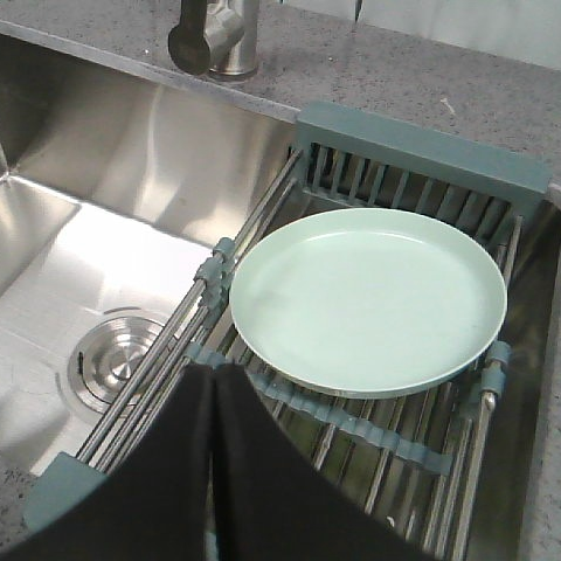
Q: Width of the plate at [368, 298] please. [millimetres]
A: 178
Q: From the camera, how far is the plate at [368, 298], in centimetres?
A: 41.9
